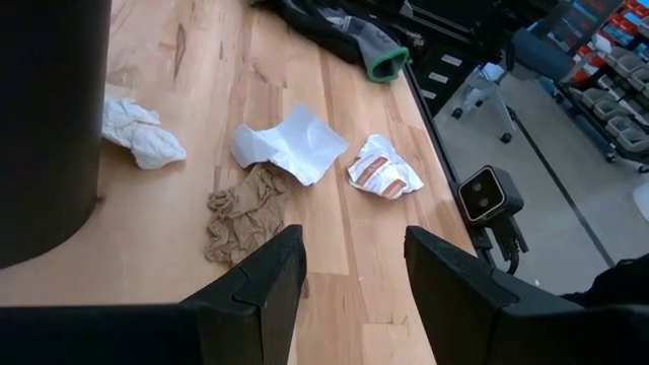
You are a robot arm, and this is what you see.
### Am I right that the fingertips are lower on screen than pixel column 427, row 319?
no

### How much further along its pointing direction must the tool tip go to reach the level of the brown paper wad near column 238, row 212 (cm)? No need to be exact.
~12 centimetres

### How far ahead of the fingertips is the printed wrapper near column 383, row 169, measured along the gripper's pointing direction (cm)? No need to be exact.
~20 centimetres

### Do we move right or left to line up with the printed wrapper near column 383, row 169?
right

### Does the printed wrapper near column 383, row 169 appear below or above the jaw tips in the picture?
above

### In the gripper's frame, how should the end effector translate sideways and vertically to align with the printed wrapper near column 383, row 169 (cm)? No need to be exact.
4 centimetres to the right; 4 centimetres down

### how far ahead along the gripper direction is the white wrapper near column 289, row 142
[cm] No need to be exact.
~19 centimetres

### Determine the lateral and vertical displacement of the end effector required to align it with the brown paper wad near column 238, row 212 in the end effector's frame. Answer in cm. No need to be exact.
7 centimetres to the left; 4 centimetres down

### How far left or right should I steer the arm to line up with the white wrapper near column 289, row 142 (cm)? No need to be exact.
4 centimetres to the left

